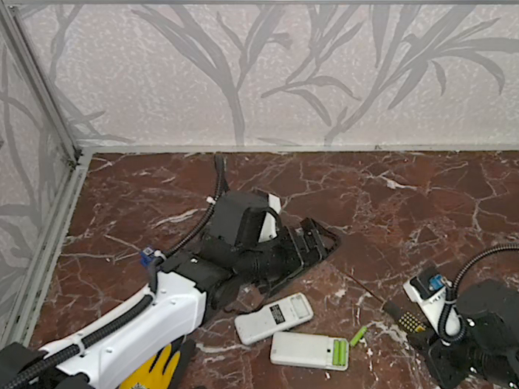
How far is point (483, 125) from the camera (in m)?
1.252
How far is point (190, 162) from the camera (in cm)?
123.5
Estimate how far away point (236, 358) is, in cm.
93.3
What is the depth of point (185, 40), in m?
1.075
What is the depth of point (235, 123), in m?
1.249
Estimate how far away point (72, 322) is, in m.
0.975
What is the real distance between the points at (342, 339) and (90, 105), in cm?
74.4
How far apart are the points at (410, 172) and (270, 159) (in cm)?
31.7
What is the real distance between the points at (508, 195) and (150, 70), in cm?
80.5
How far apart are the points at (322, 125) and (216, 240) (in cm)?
62.8
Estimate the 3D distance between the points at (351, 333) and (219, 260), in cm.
37.4
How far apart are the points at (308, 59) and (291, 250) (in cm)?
50.3
